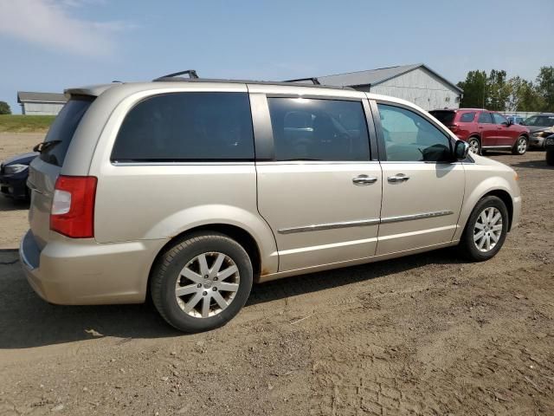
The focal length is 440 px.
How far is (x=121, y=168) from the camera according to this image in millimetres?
2875

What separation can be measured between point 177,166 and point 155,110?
43 centimetres

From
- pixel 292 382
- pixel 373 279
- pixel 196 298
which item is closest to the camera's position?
pixel 292 382

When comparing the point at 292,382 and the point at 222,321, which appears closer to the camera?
the point at 292,382

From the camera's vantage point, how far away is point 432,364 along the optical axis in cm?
292

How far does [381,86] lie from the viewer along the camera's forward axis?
35.6 metres

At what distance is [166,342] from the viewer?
10.4ft

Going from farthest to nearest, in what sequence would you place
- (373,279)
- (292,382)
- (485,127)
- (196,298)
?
1. (485,127)
2. (373,279)
3. (196,298)
4. (292,382)

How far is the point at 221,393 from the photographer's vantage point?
260 cm

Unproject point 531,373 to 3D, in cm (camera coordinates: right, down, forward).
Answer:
(164, 107, 282)

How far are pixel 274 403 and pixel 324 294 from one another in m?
1.62

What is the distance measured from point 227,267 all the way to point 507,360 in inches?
81.0

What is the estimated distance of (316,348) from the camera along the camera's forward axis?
10.2 feet

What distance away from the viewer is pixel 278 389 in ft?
8.68

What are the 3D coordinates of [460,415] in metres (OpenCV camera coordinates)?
(1.01, 1.15, 2.43)

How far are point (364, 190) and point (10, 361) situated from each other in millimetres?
2939

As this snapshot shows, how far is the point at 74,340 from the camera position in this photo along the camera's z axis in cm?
319

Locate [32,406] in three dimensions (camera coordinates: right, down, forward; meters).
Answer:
(-1.38, 1.11, 2.46)

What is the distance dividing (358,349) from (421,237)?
1683 mm

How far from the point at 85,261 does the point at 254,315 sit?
4.68ft

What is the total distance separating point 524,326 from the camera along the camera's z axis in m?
3.45

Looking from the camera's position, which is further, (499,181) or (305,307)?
(499,181)
